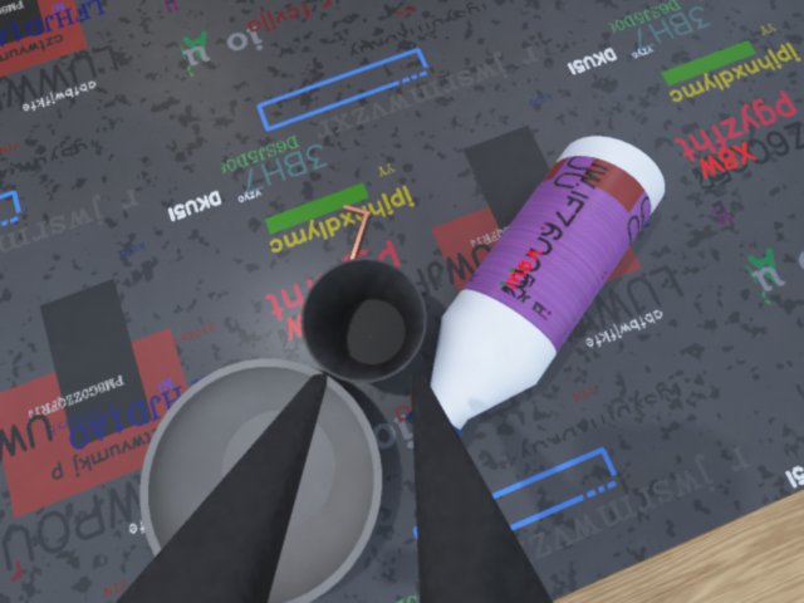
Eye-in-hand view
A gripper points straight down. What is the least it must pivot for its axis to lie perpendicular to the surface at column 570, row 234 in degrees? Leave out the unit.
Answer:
5
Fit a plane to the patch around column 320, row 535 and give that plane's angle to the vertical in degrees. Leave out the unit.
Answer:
51
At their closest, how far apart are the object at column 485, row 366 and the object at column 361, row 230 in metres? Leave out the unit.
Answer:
0.070
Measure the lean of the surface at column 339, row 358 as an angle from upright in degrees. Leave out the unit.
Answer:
14
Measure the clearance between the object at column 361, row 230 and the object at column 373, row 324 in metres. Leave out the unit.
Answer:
0.018
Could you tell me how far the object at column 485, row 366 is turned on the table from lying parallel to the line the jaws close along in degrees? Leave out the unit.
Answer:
54
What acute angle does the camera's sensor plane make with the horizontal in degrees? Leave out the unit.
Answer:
10
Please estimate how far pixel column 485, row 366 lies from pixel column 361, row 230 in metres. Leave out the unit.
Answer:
0.128
